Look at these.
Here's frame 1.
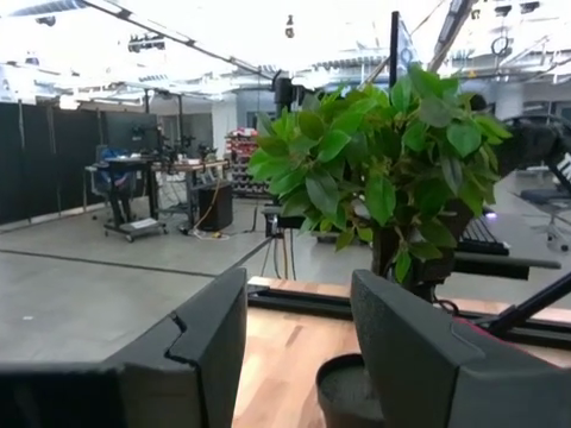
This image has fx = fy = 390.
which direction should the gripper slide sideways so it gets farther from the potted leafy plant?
Left.
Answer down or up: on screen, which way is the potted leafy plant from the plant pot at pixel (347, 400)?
Up.
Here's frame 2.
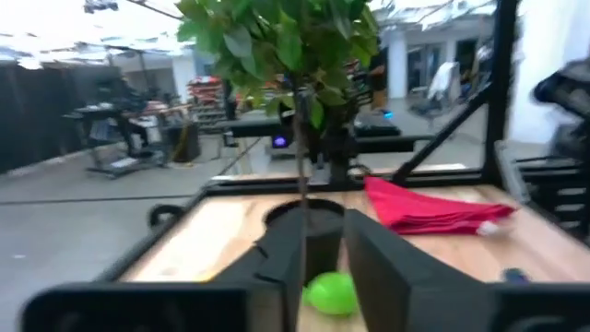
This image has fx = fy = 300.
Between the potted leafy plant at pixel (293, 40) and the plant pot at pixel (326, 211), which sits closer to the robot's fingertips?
The potted leafy plant.
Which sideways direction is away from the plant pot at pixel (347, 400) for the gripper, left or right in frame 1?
Left.
